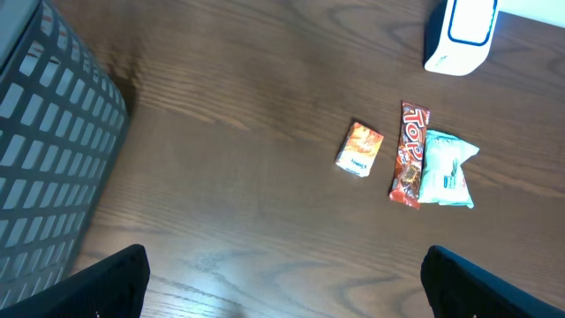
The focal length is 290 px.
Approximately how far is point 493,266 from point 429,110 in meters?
0.284

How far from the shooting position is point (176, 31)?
48.9 centimetres

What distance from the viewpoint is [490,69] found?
53.7cm

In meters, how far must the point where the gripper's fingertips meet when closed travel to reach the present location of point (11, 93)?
0.246

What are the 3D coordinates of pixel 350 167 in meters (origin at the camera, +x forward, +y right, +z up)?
(0.455, 0.106, -0.013)

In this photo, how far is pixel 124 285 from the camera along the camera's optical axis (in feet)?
0.268

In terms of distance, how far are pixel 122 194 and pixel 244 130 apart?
8.37 inches

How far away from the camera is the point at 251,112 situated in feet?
1.570

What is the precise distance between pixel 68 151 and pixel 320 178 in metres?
0.337

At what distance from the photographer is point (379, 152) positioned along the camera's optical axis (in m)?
0.489

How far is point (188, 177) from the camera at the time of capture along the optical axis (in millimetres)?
452

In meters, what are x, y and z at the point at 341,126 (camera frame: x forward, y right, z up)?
(0.490, 0.097, 0.055)

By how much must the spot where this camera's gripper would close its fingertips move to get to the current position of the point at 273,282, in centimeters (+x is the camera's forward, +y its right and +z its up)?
(34.5, -1.6, -15.6)

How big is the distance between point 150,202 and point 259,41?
324mm

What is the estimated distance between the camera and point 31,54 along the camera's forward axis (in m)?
0.218

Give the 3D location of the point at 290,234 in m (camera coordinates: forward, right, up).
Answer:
(0.454, 0.011, -0.119)

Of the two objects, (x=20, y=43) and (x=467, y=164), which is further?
(x=467, y=164)

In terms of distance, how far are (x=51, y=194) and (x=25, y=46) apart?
0.532 ft

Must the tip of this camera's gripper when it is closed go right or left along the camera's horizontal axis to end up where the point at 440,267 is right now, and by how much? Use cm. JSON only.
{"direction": "right", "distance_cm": 4.8}

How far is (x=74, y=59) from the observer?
0.272m

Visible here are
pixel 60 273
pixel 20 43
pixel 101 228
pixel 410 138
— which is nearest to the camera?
pixel 20 43

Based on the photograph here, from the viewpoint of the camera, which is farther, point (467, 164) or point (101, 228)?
point (467, 164)

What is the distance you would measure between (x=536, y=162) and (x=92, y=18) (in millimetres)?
821

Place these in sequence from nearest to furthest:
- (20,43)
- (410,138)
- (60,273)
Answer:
(20,43) → (60,273) → (410,138)

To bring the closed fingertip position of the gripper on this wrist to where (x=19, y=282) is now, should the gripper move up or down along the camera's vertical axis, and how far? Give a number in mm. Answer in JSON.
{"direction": "down", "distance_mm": 94}

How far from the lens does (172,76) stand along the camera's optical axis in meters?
0.475

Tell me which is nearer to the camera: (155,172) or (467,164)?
(155,172)
